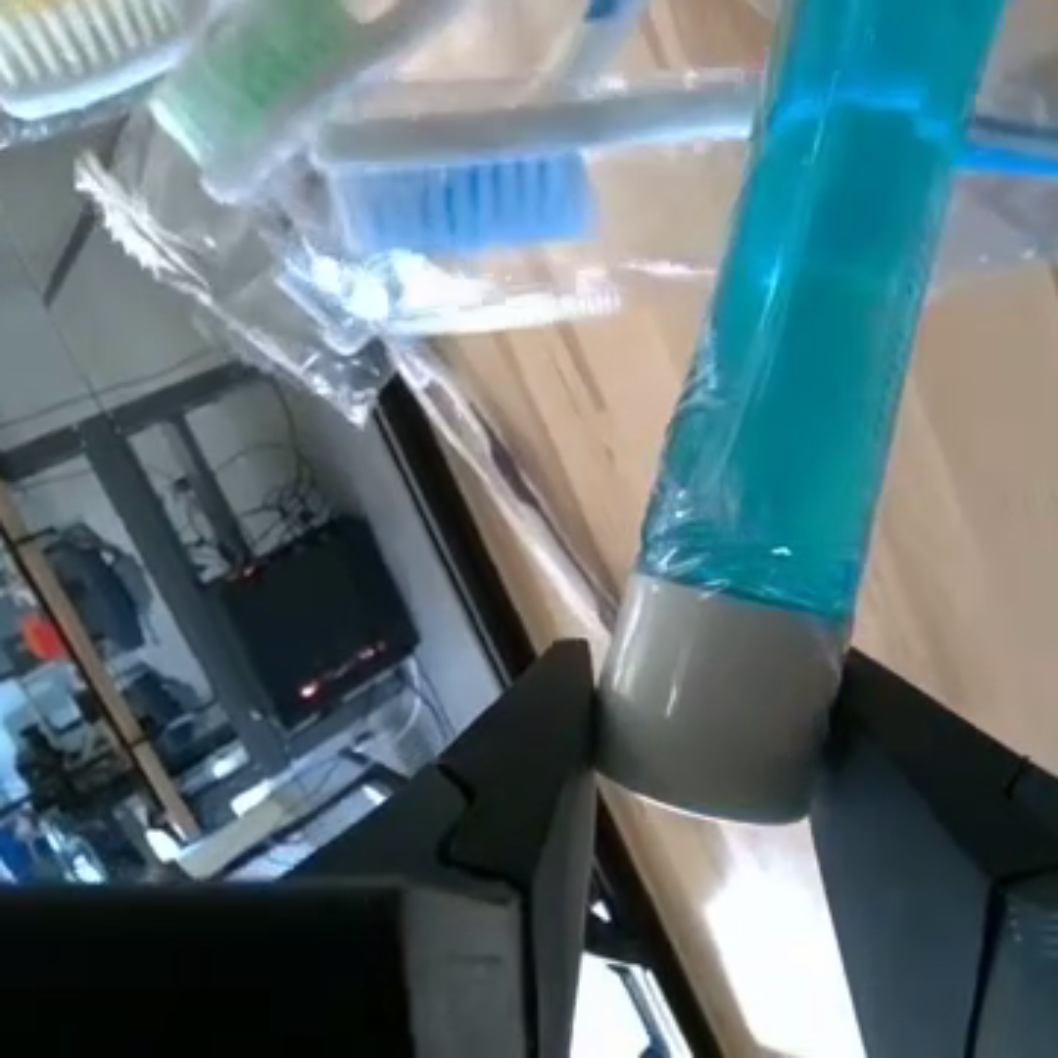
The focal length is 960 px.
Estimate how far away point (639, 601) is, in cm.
9.1
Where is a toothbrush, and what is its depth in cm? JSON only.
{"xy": [74, 48], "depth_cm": 11.9}
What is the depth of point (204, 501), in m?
2.83
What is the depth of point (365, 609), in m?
2.89
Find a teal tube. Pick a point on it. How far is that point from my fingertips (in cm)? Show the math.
Where the fingertips would meet: pixel (693, 704), depth ≈ 11.0 cm
Teal tube: pixel (759, 518), depth ≈ 8.7 cm
Forward = object depth − fingertip depth = 8.7 − 11.0 = -2.3 cm
Right of the fingertips ≈ 0.4 cm
Down from the fingertips ≈ -2.1 cm
Distance = √(forward² + right² + down²) = √((-2.3)² + 0.4² + (-2.1)²) = 3.1 cm
